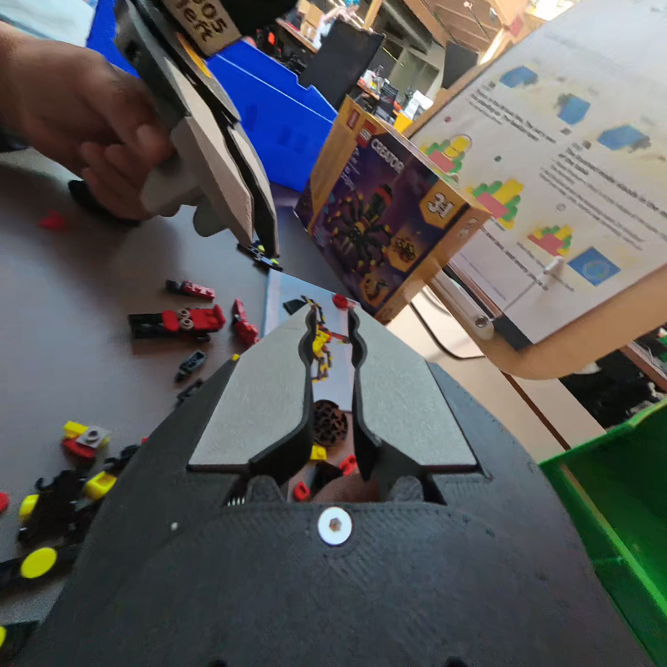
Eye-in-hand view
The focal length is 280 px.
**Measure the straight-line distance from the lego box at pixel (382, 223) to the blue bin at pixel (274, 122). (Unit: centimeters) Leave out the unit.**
20.2

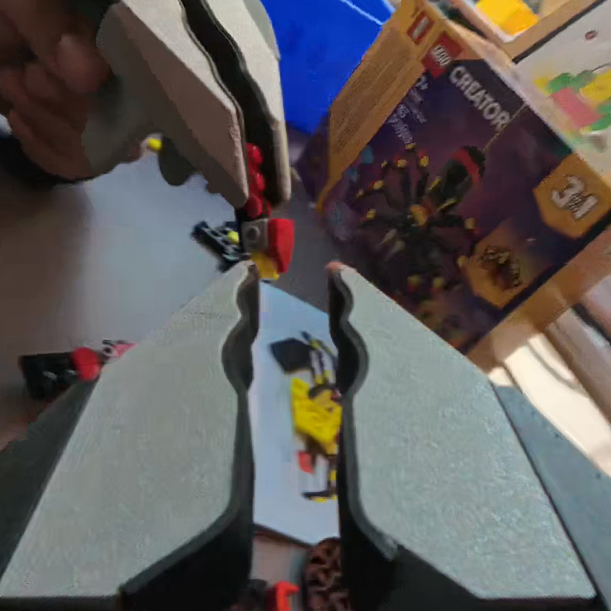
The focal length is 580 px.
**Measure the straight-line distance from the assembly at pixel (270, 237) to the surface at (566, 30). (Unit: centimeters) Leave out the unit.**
34.7

